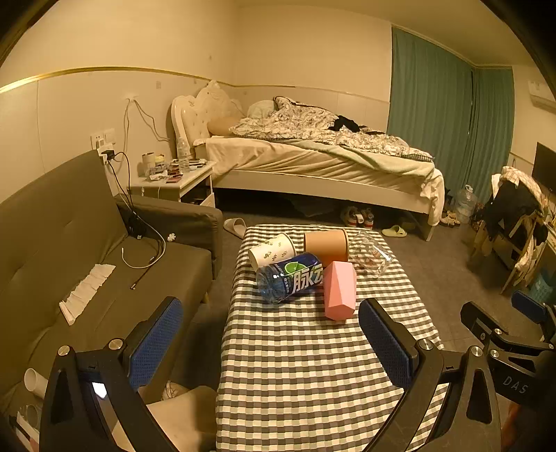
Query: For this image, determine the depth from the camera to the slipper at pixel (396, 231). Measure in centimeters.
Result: 155.3 centimeters.
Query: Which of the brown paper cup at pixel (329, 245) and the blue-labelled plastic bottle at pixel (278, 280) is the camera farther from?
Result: The brown paper cup.
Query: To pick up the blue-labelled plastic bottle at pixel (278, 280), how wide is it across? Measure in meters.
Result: 0.060 meters.
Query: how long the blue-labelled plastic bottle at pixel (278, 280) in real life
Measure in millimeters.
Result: 120 millimeters.
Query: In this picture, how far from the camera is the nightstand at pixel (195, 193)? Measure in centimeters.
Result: 138.4 centimeters.
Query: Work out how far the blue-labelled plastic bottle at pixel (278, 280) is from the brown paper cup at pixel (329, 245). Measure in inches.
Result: 5.5 inches.
